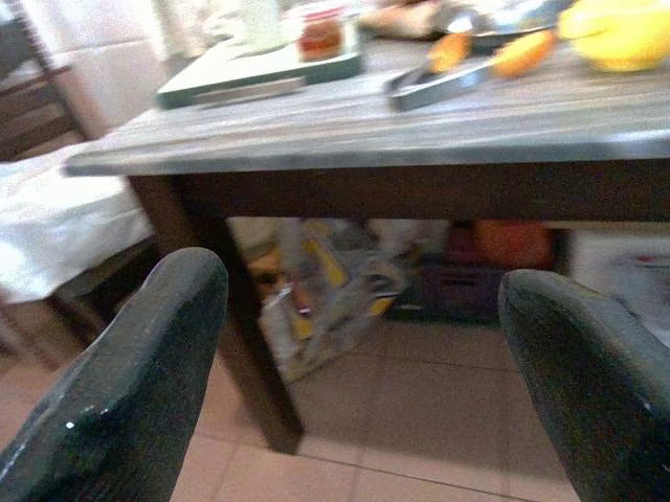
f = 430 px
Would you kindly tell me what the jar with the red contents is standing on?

A green and white tray or board

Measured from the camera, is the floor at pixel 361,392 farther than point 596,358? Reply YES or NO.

YES.

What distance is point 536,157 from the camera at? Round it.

32cm.

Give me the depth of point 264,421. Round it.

Point 264,421 sits about 79cm away.

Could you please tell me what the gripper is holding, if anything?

The gripper isn't holding anything.

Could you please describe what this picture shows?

A slightly blurry indoor view shows a table with a grey top and dark wooden legs, with various kitchen items on it, bags and containers beneath it on a tiled floor, and two dark gripper fingers in the foreground.

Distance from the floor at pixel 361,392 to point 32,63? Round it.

Around 105cm, point to point.

